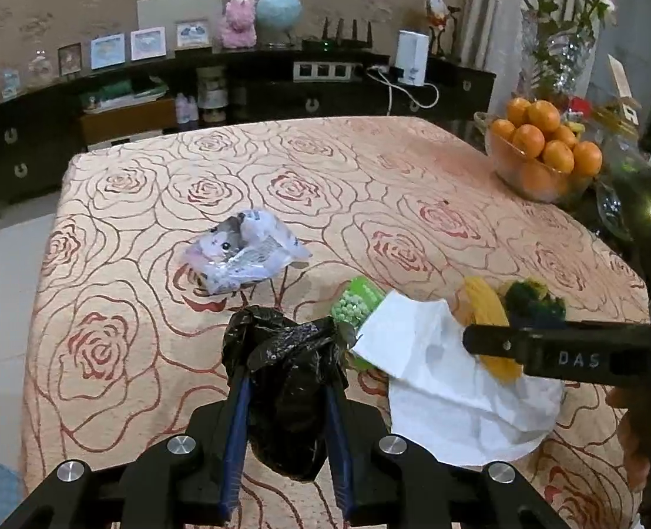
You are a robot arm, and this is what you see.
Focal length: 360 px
Query: The surface at (211, 224) closer than 0.2 m to the lens? Reply YES or NO.
Result: NO
Query: The surface at (328, 270) closer than 0.23 m to the lens? Reply YES or NO.
Result: NO
Query: The surface at (453, 253) closer than 0.2 m to the lens? Reply YES or NO.
Result: NO
Query: The surface at (134, 50) closer than 1.9 m to the lens? Reply YES or NO.
Result: YES
